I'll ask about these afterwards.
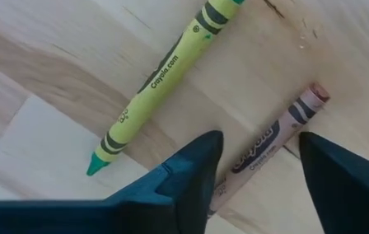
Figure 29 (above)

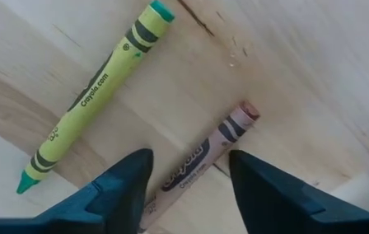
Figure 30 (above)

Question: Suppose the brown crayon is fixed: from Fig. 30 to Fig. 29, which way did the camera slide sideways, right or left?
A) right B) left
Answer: B

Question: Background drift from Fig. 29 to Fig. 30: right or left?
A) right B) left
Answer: B

